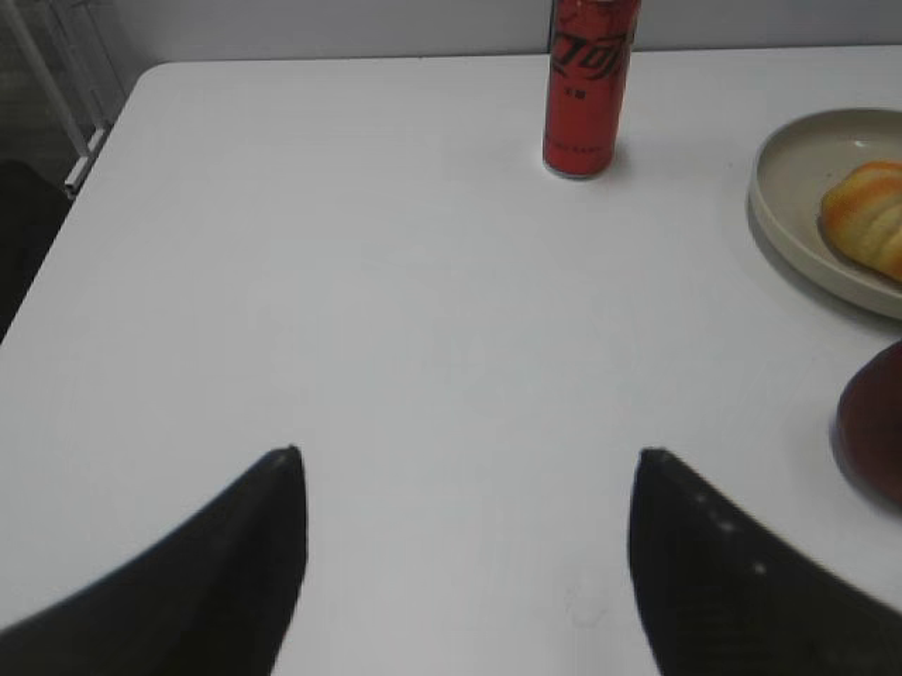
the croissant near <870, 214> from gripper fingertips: 430 mm
